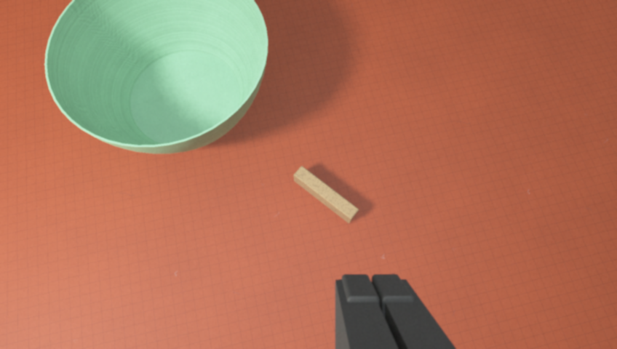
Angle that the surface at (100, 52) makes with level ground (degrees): 67
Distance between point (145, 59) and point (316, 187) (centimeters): 21.9
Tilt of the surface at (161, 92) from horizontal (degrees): 0
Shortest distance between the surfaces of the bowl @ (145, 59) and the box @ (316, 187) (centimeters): 6.7
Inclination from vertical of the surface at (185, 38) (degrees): 31
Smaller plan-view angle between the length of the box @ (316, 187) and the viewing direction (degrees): 54
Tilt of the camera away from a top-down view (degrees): 19
